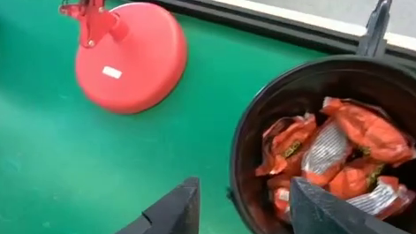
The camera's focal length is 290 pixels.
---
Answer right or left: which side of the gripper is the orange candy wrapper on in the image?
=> right
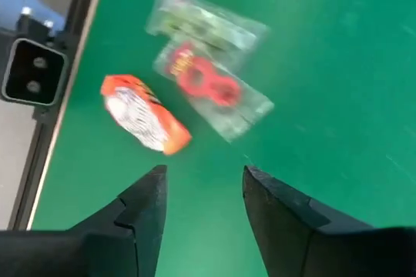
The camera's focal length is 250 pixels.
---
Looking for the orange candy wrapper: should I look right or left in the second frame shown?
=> left
